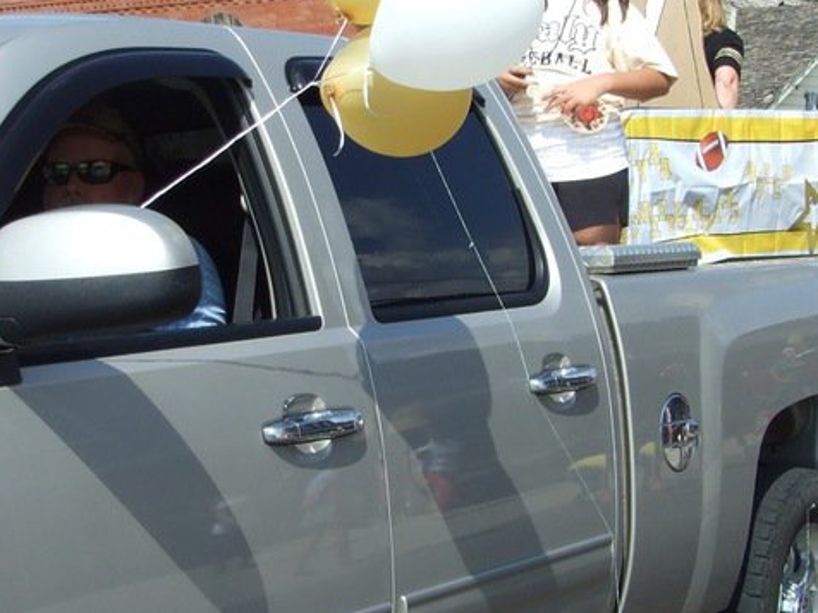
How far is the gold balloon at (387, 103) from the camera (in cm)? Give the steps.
Edge pixels: (324, 69), (452, 139)
Real span ≈ 27.6 cm
Span in the image = √((452 − 324)² + (139 − 69)²) = 146 px
Focal length ≈ 1880 px
Distance = focal length × real span / span in the image = 1880 × 27.6 / 146 = 355.4 cm
